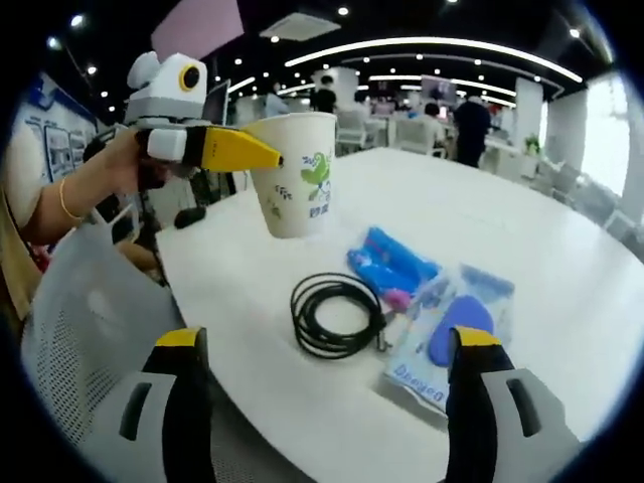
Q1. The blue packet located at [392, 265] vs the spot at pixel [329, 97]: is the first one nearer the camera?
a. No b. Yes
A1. b.

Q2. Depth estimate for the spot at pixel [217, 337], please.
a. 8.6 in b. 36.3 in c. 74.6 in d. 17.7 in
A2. a.

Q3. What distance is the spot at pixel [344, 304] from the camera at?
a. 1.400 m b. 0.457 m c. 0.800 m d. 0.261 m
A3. d.

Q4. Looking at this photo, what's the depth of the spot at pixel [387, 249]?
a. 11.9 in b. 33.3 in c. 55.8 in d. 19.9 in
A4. a.

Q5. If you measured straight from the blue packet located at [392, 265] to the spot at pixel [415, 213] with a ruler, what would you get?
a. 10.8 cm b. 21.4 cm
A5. b.

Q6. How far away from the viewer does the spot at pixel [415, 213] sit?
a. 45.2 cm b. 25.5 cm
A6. a.

